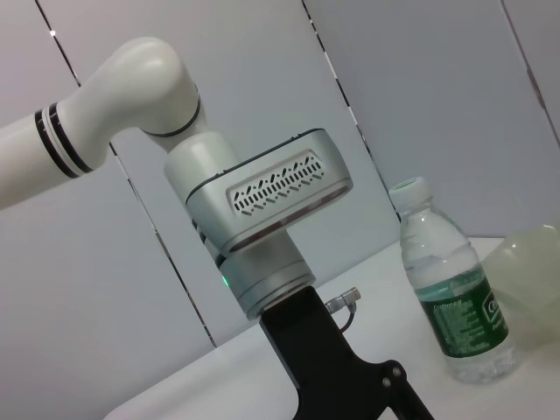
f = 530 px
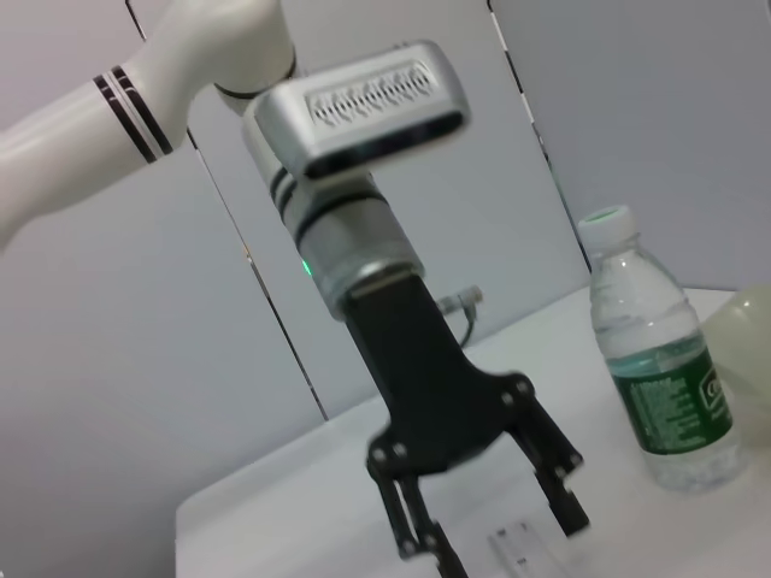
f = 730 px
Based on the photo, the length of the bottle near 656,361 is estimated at 18 centimetres.
